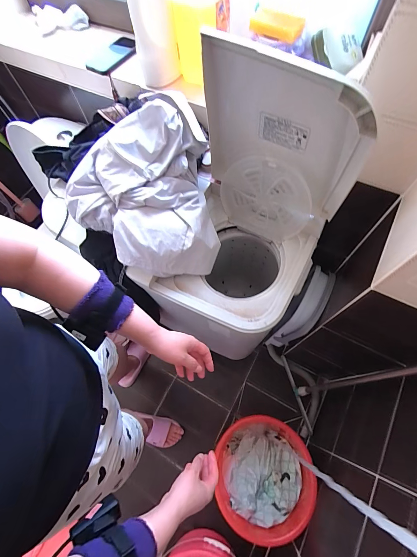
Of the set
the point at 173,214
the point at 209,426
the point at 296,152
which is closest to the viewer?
the point at 296,152

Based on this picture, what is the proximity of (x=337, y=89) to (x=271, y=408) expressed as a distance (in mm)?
1255

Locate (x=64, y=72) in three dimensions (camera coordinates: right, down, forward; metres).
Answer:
(-0.449, -0.640, 0.845)

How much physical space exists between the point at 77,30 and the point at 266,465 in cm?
163.4

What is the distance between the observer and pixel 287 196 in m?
0.615

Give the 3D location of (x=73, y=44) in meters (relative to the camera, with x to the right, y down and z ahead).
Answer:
(-0.457, -0.793, 0.923)

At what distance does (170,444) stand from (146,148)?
117.6cm

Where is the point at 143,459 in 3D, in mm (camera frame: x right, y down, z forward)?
(-280, 779, 1175)

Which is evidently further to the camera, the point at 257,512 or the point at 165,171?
the point at 257,512

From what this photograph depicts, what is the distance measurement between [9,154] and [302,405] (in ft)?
5.960

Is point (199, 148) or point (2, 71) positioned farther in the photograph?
point (2, 71)

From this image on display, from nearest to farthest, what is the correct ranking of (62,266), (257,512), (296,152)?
(62,266) → (296,152) → (257,512)

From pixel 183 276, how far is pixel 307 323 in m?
0.499

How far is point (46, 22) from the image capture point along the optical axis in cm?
90.6

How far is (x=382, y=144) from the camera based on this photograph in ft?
1.760

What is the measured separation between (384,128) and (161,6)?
1.962 ft

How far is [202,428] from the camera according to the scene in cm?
121.6

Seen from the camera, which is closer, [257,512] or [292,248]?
[292,248]

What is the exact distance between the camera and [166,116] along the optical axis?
548 millimetres

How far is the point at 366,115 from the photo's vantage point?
1.313ft

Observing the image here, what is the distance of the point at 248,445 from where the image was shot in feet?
3.415

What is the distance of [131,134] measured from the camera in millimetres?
578

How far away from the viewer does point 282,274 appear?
2.212 feet
